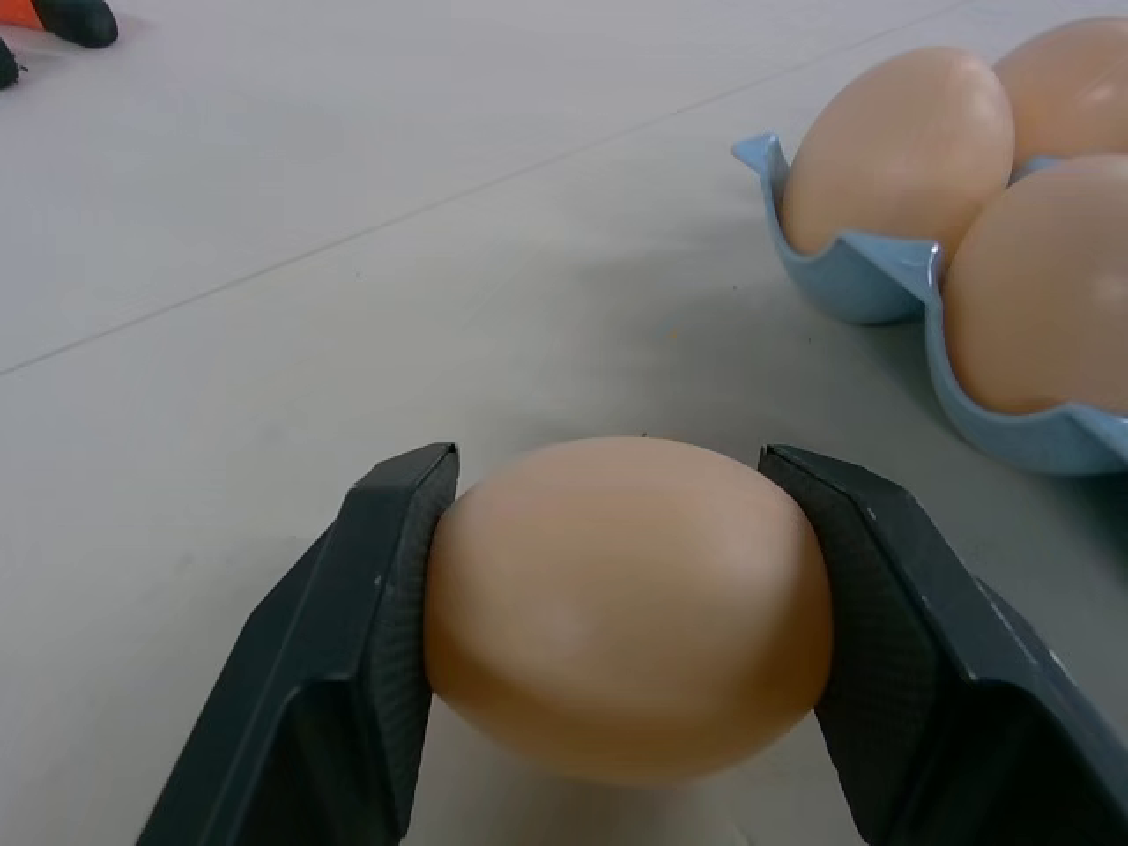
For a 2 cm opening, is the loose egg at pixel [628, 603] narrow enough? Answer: no
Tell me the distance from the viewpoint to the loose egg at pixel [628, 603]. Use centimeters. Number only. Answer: 6.8
